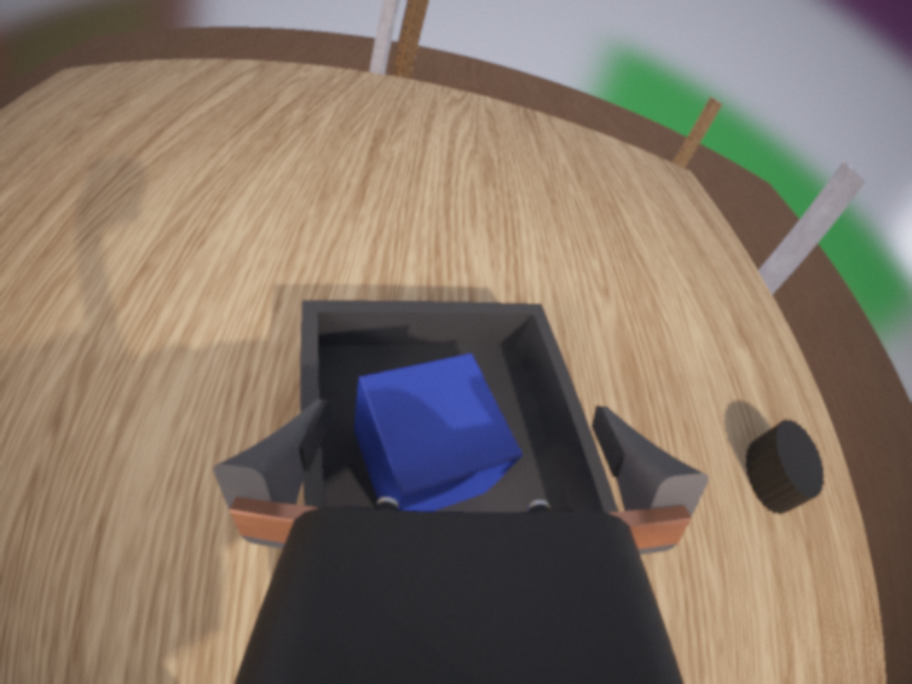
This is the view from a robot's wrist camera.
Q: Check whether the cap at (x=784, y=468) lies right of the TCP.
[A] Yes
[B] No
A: A
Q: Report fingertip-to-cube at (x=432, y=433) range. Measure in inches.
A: 0.5 inches
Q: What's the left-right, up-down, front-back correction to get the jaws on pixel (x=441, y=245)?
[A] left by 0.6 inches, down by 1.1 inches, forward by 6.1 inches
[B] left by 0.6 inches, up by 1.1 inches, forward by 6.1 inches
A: B
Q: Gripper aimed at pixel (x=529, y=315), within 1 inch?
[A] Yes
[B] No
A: B
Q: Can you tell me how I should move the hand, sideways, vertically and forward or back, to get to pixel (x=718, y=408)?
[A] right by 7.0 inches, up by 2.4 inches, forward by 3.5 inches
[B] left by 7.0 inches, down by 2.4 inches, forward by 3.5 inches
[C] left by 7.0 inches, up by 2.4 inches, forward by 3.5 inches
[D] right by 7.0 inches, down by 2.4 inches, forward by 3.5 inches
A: D
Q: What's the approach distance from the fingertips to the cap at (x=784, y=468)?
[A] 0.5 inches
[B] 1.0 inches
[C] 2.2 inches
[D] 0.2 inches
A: B
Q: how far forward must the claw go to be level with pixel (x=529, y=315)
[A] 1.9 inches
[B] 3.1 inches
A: B
